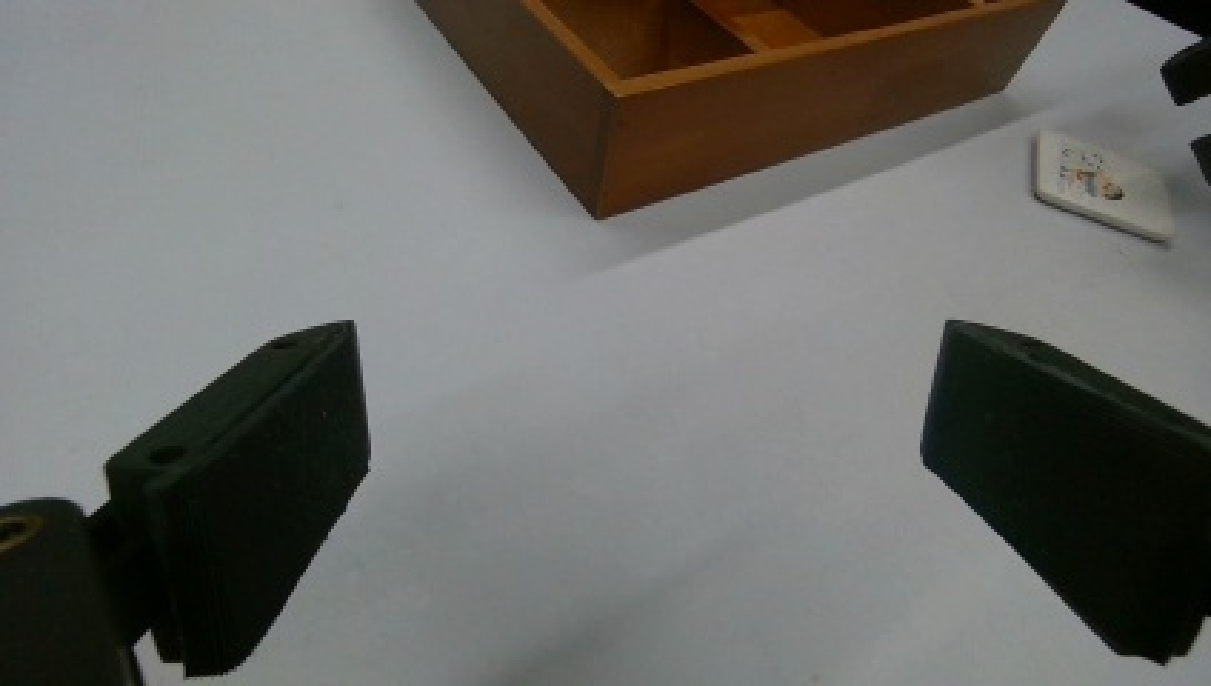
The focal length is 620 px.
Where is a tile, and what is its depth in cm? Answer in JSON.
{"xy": [1101, 181], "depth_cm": 28.0}
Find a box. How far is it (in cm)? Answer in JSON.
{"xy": [798, 115], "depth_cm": 24.2}
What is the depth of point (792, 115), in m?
0.241
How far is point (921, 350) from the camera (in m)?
0.208
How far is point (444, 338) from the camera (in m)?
0.186
